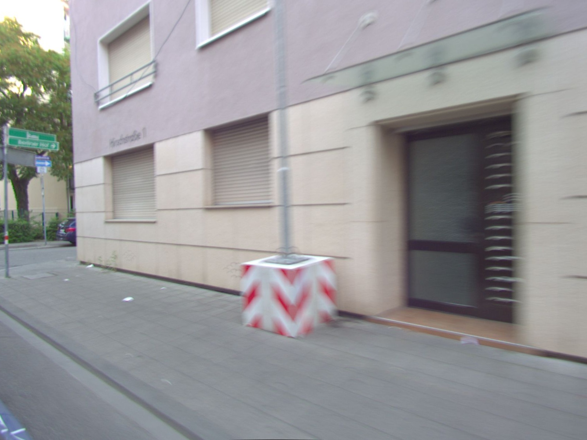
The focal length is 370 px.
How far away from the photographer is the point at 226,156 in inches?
246

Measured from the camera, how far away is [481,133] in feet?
13.6

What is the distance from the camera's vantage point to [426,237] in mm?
4546

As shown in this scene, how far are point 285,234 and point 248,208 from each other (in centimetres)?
138

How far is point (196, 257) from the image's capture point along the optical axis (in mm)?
6495

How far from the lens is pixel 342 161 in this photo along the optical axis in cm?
455

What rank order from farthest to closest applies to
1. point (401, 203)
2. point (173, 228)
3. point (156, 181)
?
point (156, 181), point (173, 228), point (401, 203)

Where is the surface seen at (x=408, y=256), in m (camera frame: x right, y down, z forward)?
(1.44, 0.45, 4.67)

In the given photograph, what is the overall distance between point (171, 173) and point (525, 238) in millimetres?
5721

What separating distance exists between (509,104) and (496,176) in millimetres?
744

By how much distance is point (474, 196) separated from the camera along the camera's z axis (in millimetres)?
4210

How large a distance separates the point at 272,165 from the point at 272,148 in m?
0.26

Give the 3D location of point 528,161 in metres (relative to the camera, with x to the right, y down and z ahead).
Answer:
(2.41, -0.59, 3.88)

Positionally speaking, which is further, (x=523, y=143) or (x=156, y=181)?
(x=156, y=181)

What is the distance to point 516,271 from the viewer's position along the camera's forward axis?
3.99 meters

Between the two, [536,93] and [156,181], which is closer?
[536,93]

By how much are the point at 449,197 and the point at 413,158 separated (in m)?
0.65

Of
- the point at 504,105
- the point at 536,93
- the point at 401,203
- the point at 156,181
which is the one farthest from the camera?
the point at 156,181

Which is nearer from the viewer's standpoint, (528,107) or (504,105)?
(528,107)

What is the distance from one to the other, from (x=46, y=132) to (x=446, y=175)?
9150 millimetres

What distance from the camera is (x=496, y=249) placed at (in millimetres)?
4105

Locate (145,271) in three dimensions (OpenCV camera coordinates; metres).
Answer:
(-3.14, 1.06, 7.62)

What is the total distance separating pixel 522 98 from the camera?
148 inches
